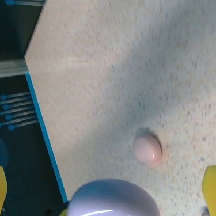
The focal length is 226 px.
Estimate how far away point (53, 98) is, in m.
0.638
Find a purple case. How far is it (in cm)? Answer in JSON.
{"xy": [114, 205], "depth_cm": 10.4}
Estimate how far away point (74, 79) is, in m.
0.512
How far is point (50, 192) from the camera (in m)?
0.742
